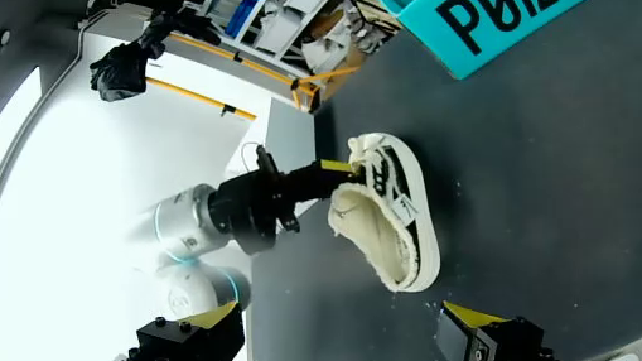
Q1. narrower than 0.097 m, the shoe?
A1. No

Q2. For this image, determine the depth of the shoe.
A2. 0.312 m

